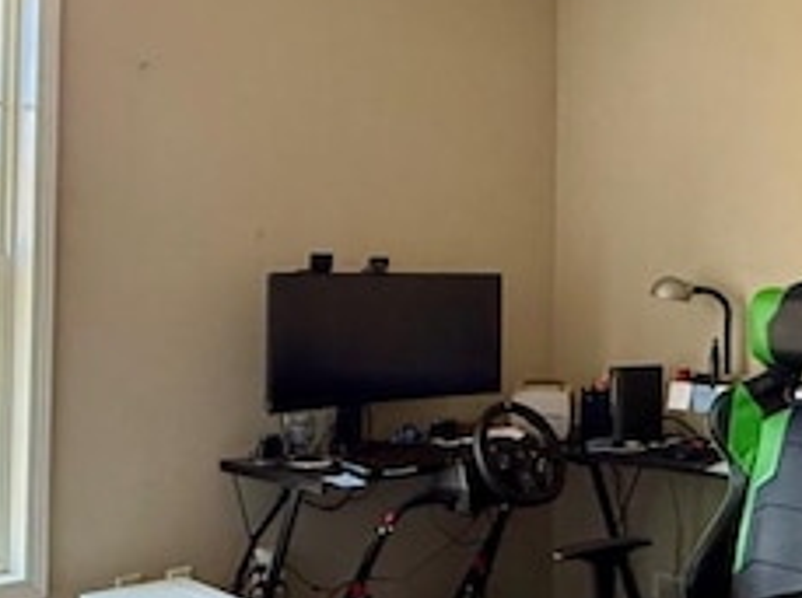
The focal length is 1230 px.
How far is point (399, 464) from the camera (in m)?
3.313
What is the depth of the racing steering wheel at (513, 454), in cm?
324.4
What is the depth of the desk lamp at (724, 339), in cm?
379.3
